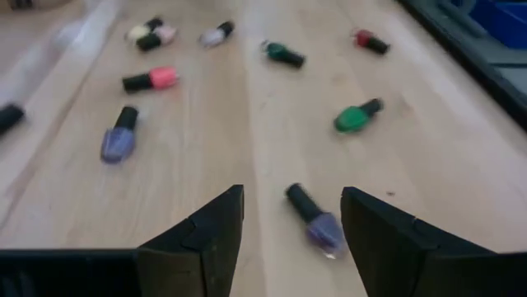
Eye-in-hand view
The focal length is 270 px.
- Seen in this image, does the gripper lie left or right of the purple nail polish bottle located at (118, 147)?
- right
- left or right: which way must the dark cap located at (127, 119) shift to be centred horizontally in the frame?
- right
